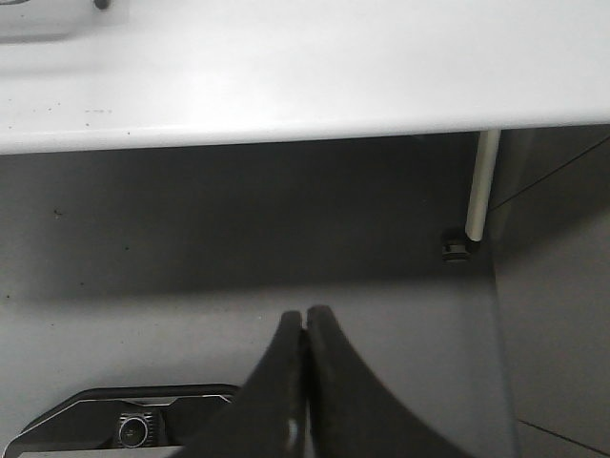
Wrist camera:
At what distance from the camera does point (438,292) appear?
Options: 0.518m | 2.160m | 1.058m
1.058m

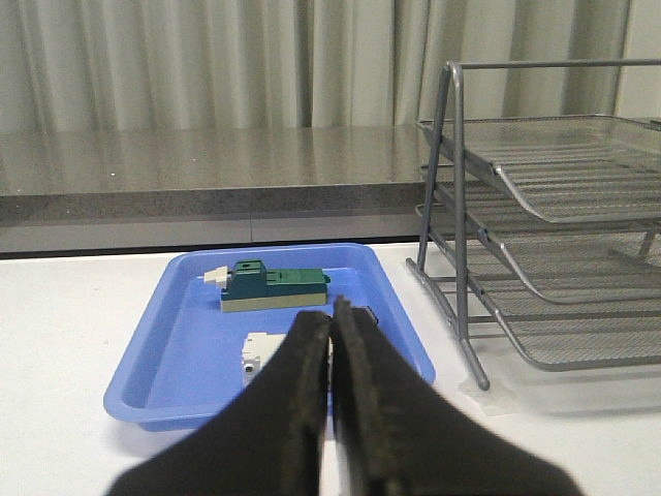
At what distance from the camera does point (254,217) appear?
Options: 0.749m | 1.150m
0.749m

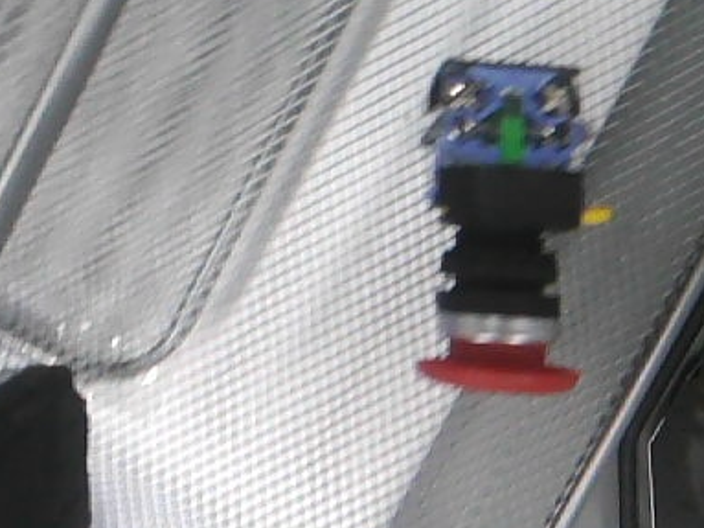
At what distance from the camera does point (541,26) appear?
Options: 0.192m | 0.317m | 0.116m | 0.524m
0.317m

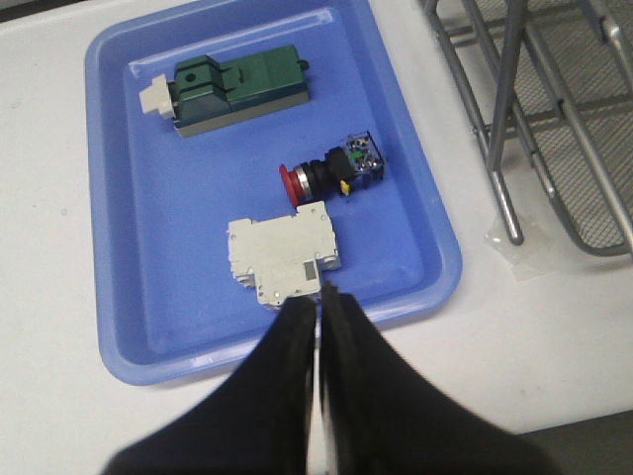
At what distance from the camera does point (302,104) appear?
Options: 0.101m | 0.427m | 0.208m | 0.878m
0.427m

